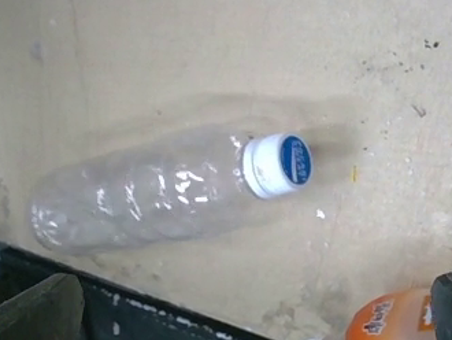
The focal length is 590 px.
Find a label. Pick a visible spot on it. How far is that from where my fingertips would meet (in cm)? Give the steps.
Where the fingertips would meet: at (255, 285), depth ~ 15.0 cm
Label: at (292, 151), depth ~ 29.0 cm
Ahead = object depth - fingertip depth = 29.0 - 15.0 = 14.0 cm
Right of the fingertips ~ 1.7 cm
Down from the fingertips ~ -5.0 cm
Distance = sqrt(ahead**2 + right**2 + down**2) = sqrt(14.0**2 + 1.7**2 + (-5.0)**2) = 15.0 cm
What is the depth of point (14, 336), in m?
0.11
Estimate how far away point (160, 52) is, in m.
0.36
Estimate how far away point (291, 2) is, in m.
0.30
